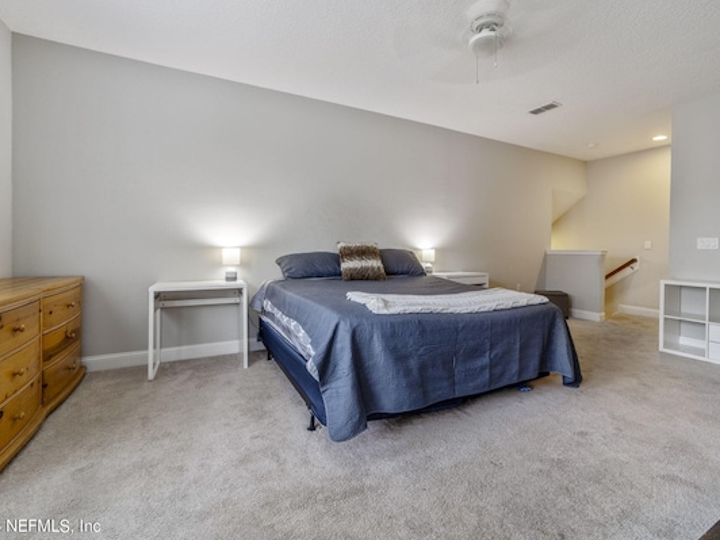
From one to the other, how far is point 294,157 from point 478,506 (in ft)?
10.4

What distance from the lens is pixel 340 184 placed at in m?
3.72

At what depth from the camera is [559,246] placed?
20.0ft

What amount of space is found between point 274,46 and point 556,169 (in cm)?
458

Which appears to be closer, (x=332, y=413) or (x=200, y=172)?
(x=332, y=413)

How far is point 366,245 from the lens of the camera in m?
3.41

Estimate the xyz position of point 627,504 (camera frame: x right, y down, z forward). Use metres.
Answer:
(1.02, 0.89, 1.28)

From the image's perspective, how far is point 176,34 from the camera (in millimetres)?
2523

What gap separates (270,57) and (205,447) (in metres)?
2.72

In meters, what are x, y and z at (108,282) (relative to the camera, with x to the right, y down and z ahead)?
(-2.00, 0.09, 2.95)

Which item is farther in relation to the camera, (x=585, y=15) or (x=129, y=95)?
(x=129, y=95)

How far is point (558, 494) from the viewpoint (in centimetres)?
135

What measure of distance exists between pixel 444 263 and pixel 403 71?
2.36 metres

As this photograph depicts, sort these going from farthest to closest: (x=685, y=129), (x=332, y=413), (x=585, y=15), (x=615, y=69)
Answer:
1. (x=685, y=129)
2. (x=615, y=69)
3. (x=585, y=15)
4. (x=332, y=413)

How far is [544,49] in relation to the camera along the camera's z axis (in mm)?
2447

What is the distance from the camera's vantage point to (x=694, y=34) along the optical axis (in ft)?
7.18

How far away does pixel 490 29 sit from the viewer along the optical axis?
84.4 inches

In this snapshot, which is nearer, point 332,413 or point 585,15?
point 332,413

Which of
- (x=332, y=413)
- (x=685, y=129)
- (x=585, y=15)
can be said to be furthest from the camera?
(x=685, y=129)

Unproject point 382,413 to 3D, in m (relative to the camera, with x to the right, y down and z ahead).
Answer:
(0.12, 0.71, 1.75)

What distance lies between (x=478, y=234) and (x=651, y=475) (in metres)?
3.54

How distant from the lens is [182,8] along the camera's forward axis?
225 cm

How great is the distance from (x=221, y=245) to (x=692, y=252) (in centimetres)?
456
